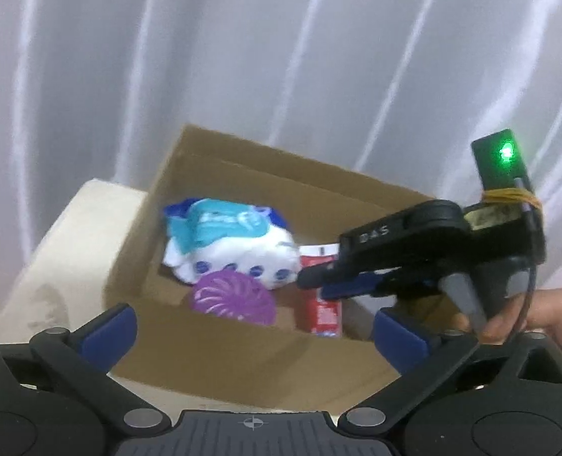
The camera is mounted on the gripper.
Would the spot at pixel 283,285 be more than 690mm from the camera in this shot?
No
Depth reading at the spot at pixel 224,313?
Around 263mm.
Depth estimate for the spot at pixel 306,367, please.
Roughly 215mm from the viewpoint.
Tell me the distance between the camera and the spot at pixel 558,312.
About 177mm.
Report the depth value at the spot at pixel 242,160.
The camera is 365mm from the spot at pixel 242,160.
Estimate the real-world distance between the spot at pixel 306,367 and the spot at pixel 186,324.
About 78mm apart.
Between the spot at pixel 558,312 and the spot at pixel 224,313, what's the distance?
Best guess: 228mm.
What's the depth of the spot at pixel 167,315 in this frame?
Looks like 185mm.
